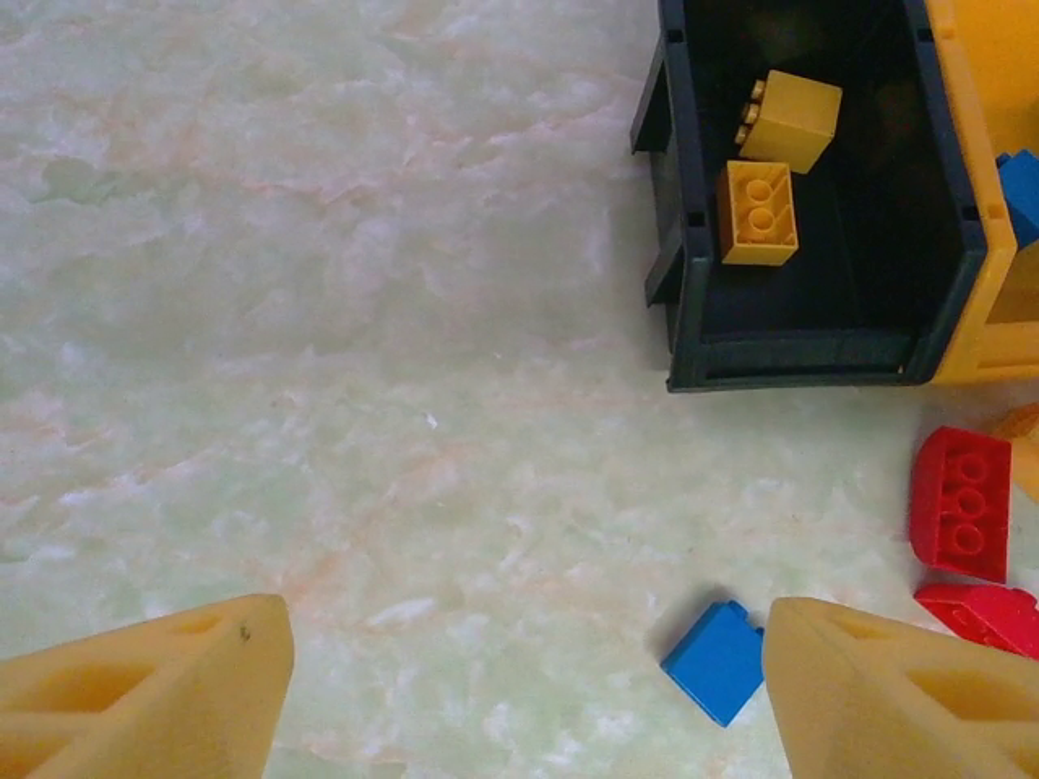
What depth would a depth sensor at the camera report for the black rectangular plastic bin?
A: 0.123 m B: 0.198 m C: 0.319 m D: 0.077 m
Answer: C
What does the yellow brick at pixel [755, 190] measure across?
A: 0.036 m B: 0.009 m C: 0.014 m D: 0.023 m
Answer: A
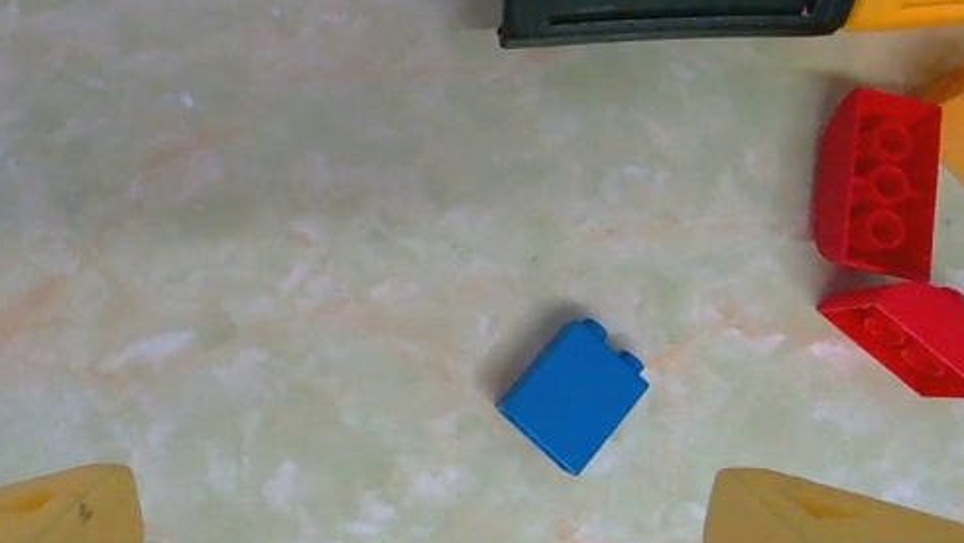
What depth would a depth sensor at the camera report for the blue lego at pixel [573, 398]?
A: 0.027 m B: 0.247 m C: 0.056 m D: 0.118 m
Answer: B
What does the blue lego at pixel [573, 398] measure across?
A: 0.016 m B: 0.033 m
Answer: B
